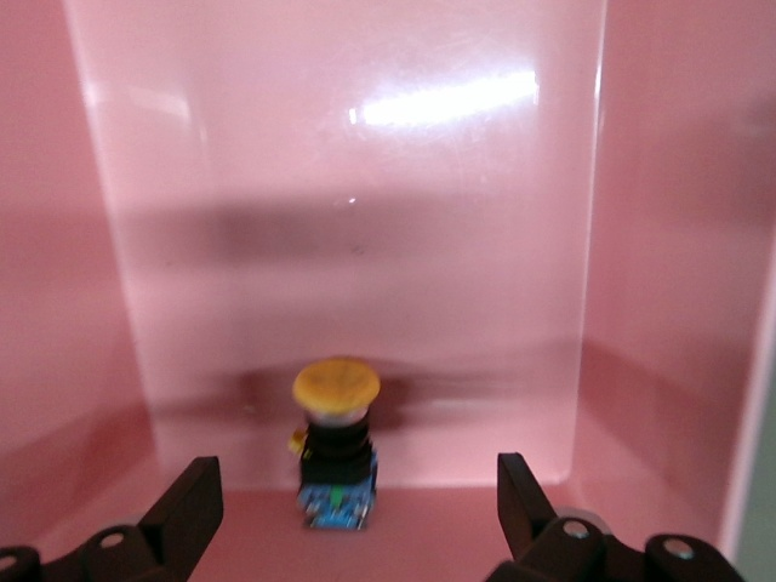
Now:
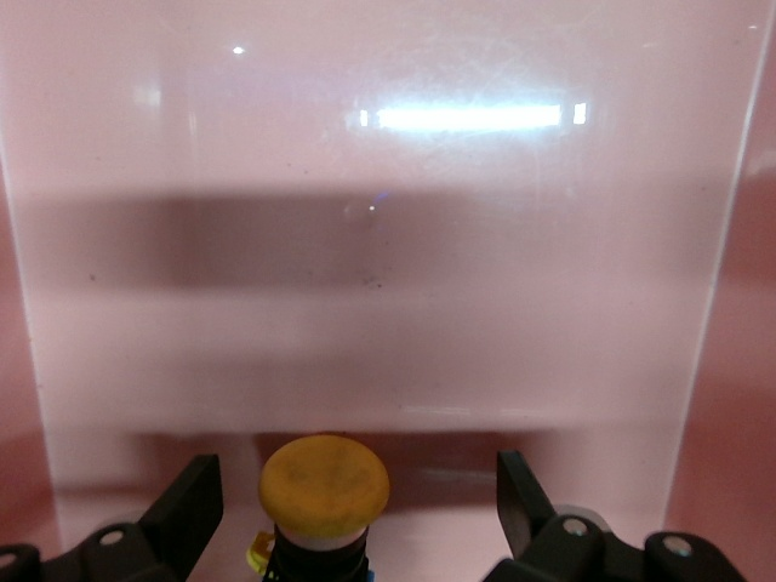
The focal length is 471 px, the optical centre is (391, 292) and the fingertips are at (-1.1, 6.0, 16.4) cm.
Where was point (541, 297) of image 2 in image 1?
[473, 253]
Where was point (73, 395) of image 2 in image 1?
[161, 348]
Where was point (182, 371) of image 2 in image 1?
[235, 325]
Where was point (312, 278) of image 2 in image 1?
[317, 251]
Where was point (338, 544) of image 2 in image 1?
[347, 423]
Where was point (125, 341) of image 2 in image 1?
[194, 307]
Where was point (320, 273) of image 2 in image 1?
[323, 247]
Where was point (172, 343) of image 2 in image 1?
[227, 306]
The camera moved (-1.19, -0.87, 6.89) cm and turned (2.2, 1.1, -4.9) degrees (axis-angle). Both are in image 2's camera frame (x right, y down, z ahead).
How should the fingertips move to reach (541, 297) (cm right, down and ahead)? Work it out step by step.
Same point in image 1: (473, 253)
Lens distortion: small
Corrected for the turn = (473, 253) rotated by (-2.2, -1.1, 4.9) degrees = (466, 278)
Shift in x = 466 - 541 = -75 px
Pixels from centre = 466 - 391 = 75 px
Depth = (focal length × move right - pixels from centre × move ahead) / shift = (471 × (-1.19) - 75 × 6.89) / (-75) = (-560.49 - 516.75) / (-75) = -1077.24 / (-75) = 14.4 cm
Right of the camera = (x - centre x) × depth / focal length = (541 - 391) × 14.4 / 471 = 4.6 cm
Down from the camera = (y - centre y) × depth / focal length = (297 - 292) × 14.4 / 471 = 0.2 cm
From the fingertips = (right, down, depth) - fingertips = (4.6, 0.2, 14.4) - (-1.1, 6.0, 16.4) = (5.7, -5.8, -2.0) cm
Would closing now pinch that exact spot? no
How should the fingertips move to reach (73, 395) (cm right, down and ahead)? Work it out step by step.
Same point in image 1: (161, 348)
Lens distortion: small
Corrected for the turn = (161, 348) rotated by (-2.2, -1.1, 4.9) degrees = (144, 346)
Shift in x = 144 - 73 = 71 px
Pixels from centre = 144 - 391 = -247 px
Depth = (focal length × move right - pixels from centre × move ahead) / shift = (471 × (-1.19) - (-247) × 6.89) / 71 = (-560.49 - (-1701.83)) / 71 = 1141.34 / 71 = 16.1 cm
Right of the camera ≈ -11.0 cm
Down from the camera ≈ 3.6 cm
From the fingertips = (right, down, depth) - fingertips = (-11.0, 3.6, 16.1) - (-1.1, 6.0, 16.4) = (-9.9, -2.4, -0.3) cm
Would closing now pinch that exact spot? no
